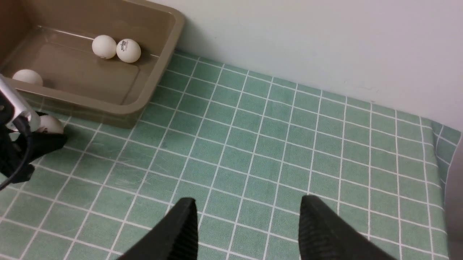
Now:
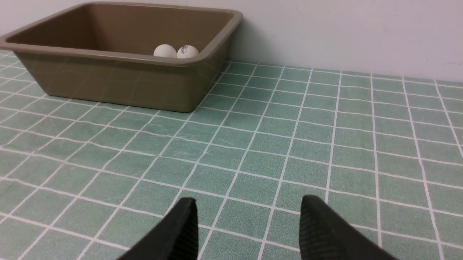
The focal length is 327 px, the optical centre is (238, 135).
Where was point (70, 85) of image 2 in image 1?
hidden
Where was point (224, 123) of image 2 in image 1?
[162, 144]
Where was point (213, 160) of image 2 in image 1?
[150, 191]
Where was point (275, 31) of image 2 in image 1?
[217, 35]
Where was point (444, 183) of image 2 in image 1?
hidden
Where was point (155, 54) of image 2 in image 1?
[94, 49]
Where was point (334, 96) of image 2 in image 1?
[260, 114]
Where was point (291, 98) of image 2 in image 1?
[223, 113]
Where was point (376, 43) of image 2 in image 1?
[305, 62]
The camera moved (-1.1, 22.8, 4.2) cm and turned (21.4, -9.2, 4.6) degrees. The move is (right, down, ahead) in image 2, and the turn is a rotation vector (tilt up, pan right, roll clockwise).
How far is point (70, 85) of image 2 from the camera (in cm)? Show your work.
In image 1: hidden, so can't triangulate
Estimated depth ≈ 48.2 cm
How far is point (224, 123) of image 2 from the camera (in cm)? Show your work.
In image 1: (162, 144)
Lens distortion: small
Corrected for the turn = (162, 144) rotated by (-21.4, 9.2, -4.6) degrees = (218, 276)
Disparity in y = 276 - 123 = 153 px
Pixels from centre = 276 - 135 = 141 px
Depth = (focal length × move down - pixels from centre × move ahead) / disparity = (327 × 22.8 - 141 × 4.2) / 153 = (7455.6 - 592.2) / 153 = 6863.4 / 153 = 44.9 cm
